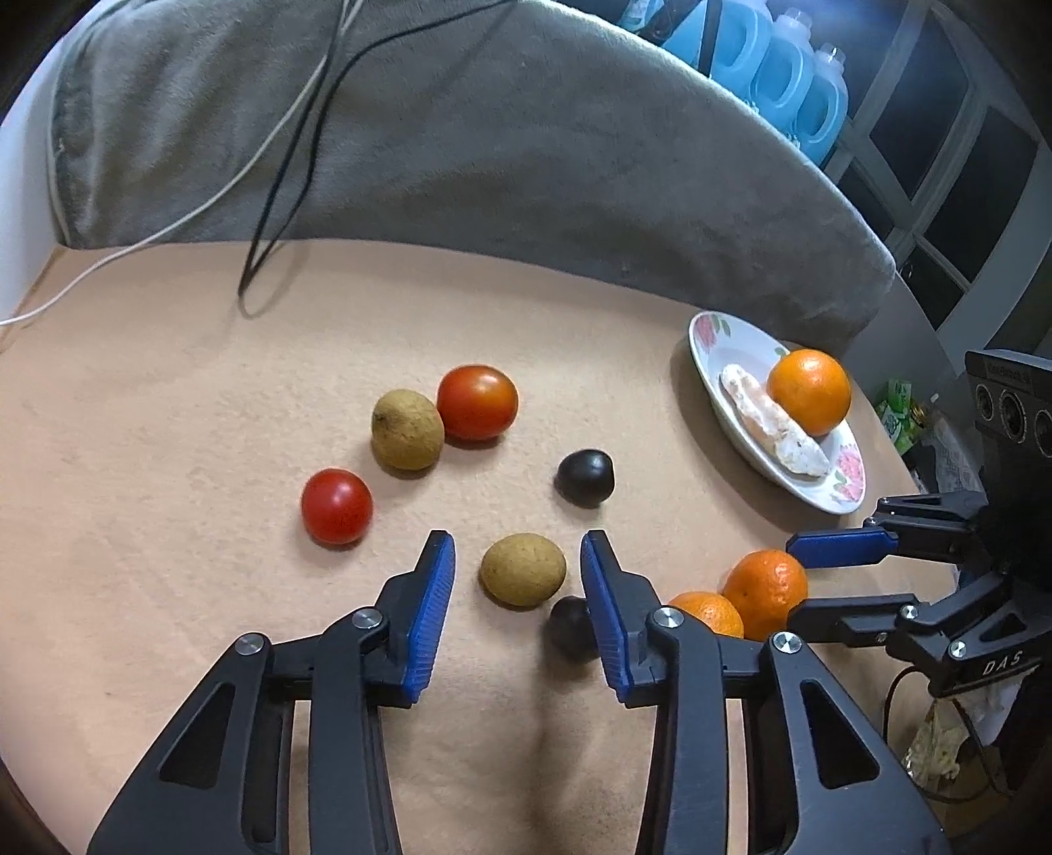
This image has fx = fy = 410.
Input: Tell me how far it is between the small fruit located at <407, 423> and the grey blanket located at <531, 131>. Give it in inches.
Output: 7.6 inches
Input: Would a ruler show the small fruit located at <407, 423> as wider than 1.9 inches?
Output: No
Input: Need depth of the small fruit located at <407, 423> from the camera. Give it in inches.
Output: 5.4 inches
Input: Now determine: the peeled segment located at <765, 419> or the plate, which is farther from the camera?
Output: The plate
